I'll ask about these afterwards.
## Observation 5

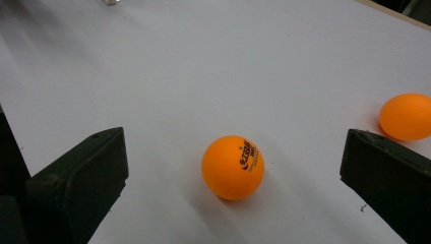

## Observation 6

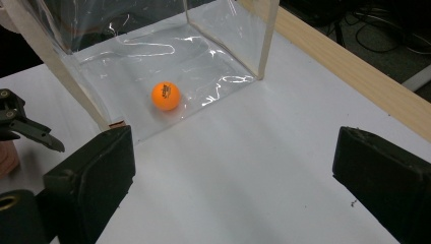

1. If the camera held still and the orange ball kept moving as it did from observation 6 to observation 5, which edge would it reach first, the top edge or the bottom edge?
The bottom edge
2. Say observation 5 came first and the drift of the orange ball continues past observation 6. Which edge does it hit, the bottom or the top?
The top
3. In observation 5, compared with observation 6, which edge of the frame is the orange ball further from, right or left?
Left
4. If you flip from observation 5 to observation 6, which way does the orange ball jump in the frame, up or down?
Up
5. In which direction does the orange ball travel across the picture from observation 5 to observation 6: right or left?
Left
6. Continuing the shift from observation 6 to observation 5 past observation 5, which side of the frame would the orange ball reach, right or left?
Right
